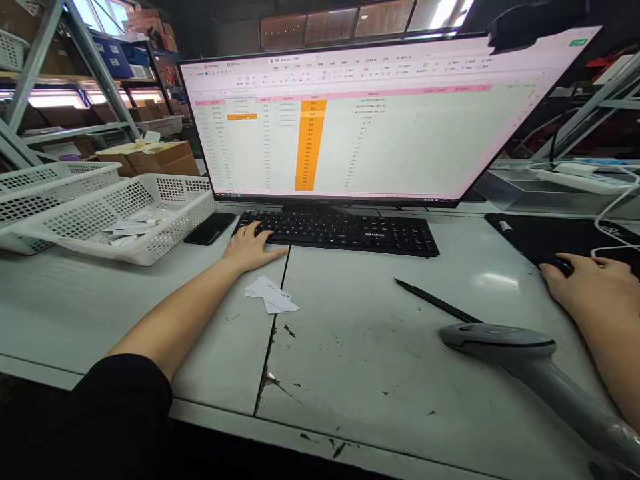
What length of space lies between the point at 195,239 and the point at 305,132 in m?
0.39

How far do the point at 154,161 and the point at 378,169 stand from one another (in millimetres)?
646

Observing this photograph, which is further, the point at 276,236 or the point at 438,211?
the point at 438,211

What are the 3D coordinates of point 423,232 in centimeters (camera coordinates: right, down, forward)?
(21.8, -2.3, 55.0)

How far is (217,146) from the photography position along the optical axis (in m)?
0.39

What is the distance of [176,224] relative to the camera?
40.4cm

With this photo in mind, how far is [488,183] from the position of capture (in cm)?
80.8

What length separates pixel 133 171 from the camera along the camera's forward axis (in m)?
0.54

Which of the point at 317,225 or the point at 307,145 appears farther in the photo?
the point at 317,225

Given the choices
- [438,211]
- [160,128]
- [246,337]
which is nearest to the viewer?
[246,337]

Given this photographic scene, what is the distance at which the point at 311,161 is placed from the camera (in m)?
0.43

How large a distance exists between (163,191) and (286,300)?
24.54 inches

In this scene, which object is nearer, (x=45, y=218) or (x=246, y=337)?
(x=246, y=337)

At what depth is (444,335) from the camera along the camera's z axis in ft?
1.17

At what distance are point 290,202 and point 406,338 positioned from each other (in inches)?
17.72

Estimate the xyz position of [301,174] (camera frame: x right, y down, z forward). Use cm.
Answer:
(-4.1, -18.4, 45.4)

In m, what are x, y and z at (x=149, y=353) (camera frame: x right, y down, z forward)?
(-0.177, 0.161, 0.184)

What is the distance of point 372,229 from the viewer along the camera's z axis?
538 millimetres

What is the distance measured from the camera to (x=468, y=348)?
32.5 cm

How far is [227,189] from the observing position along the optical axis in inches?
18.46

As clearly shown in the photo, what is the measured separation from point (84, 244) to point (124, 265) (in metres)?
0.12

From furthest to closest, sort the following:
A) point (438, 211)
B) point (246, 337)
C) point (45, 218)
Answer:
point (438, 211) > point (45, 218) > point (246, 337)

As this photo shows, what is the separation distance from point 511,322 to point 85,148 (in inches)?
62.58
